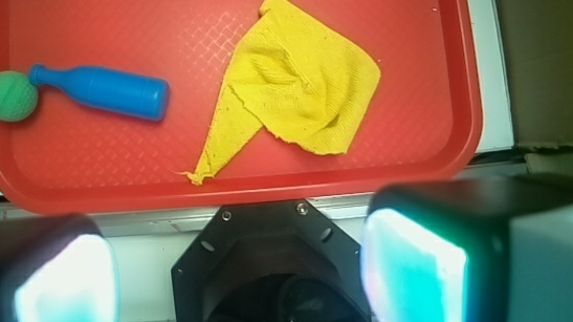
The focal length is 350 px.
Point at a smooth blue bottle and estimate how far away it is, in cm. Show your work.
Position in the image: (131, 94)
Opposite edges: (94, 107), (102, 68)
Size in pixels = sqrt((102 - 94)^2 + (107 - 68)^2) = 40 px
Actual size: about 2.9 cm
Distance from the camera = focal length * actual size / size in pixels = 350 * 2.9 / 40 = 25.4 cm
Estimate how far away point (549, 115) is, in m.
0.256
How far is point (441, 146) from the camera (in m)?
0.285
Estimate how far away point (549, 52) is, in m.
0.249
